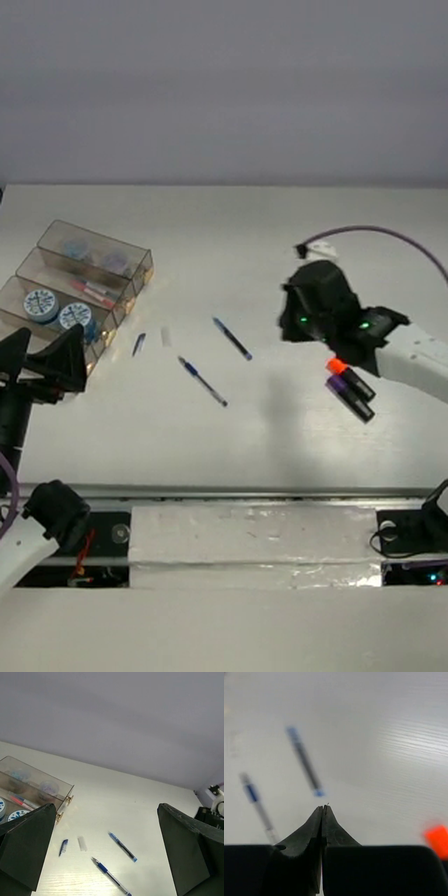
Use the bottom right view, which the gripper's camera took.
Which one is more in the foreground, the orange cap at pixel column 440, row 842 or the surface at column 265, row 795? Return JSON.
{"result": "orange cap at pixel column 440, row 842"}
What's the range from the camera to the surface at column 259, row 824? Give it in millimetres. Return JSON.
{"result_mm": 306}
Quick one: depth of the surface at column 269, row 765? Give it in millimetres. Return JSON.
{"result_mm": 300}
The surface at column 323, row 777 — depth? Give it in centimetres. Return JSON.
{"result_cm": 27.8}
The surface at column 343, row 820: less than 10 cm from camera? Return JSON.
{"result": false}
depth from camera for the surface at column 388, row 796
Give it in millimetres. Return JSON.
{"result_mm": 256}
